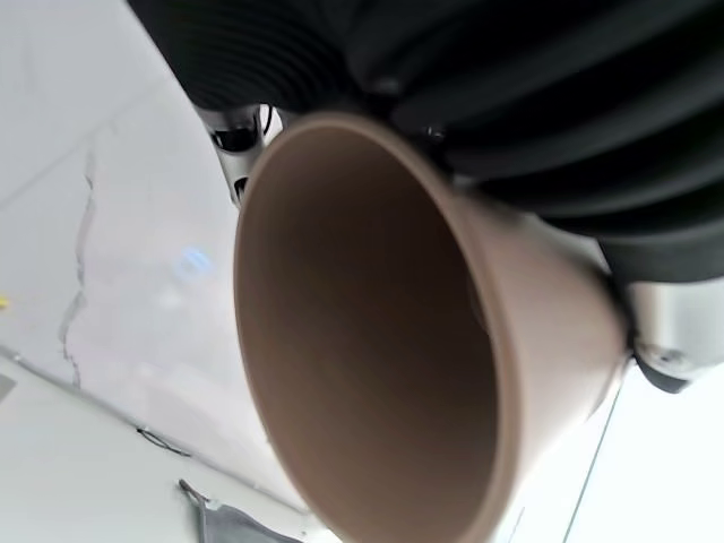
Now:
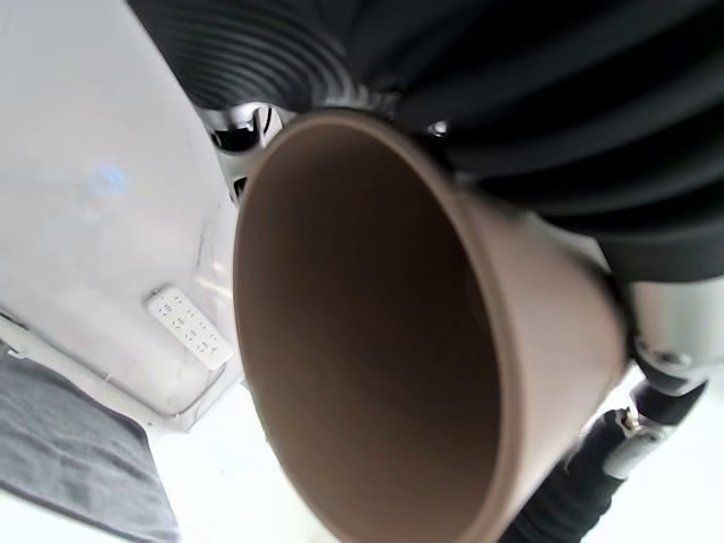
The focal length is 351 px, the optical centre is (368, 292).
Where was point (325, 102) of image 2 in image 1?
moved
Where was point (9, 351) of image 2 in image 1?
[205, 503]
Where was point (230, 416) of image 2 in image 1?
hidden
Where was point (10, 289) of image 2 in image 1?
[176, 424]
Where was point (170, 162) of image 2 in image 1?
hidden
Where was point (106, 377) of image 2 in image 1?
[256, 487]
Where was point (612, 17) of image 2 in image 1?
on the gripper
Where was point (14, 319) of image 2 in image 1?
[181, 452]
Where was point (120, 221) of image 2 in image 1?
hidden
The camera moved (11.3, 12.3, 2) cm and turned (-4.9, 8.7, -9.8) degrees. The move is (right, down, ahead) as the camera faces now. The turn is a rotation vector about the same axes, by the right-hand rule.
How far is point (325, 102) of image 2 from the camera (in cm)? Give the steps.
Match in image 1: it moved, so can't triangulate
Estimated depth ≈ 7.7 cm
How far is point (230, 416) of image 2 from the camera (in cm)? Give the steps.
Match in image 1: hidden, so can't triangulate
Estimated depth ≈ 91.5 cm
